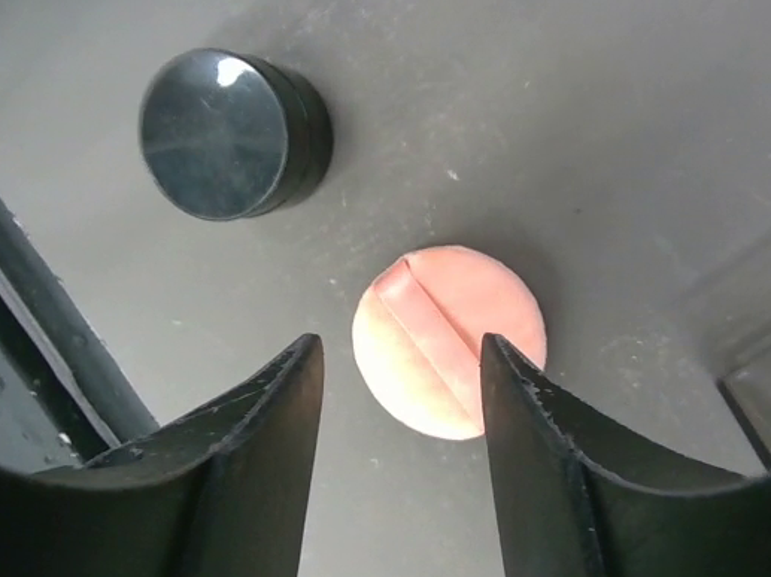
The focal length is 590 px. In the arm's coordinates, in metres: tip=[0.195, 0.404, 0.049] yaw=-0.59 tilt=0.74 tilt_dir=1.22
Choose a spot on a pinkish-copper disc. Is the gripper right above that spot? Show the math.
Pinkish-copper disc: at (427, 310)
Going straight down, the gripper lands at: (418, 324)
Offset right in the picture ≈ 0.002 m
Offset up in the picture ≈ 0.004 m
Picture right, in the arm's axes = (cos(yaw), sin(yaw)) = (cos(-0.59), sin(-0.59)) = (0.831, -0.556)
Picture up, in the arm's axes = (-sin(yaw), cos(yaw)) = (0.556, 0.831)
Move = offset right × picture right + offset up × picture up = 0.002 × (0.831, -0.556) + 0.004 × (0.556, 0.831) = (0.004, 0.002) m
New position = tip + move = (0.195, 0.404) + (0.004, 0.002) = (0.199, 0.406) m
Distance to move = √(0.004² + 0.002²) = 0.004 m
Lined up (within 0.02 m)? 0.004 < 0.02, so yes
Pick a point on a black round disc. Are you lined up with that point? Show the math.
Black round disc: at (234, 127)
Going straight down, the gripper lands at: (418, 324)
Offset right in the picture ≈ -0.045 m
Offset up in the picture ≈ 0.055 m
Picture right, in the arm's axes = (cos(yaw), sin(yaw)) = (cos(-0.59), sin(-0.59)) = (0.831, -0.556)
Picture up, in the arm's axes = (-sin(yaw), cos(yaw)) = (0.556, 0.831)
Move = offset right × picture right + offset up × picture up = -0.045 × (0.831, -0.556) + 0.055 × (0.556, 0.831) = (-0.007, 0.071) m
New position = tip + move = (0.195, 0.404) + (-0.007, 0.071) = (0.188, 0.475) m
Distance to move = √((-0.007)² + 0.071²) = 0.071 m
Lined up (within 0.02 m)? 0.071 ≥ 0.02, so no
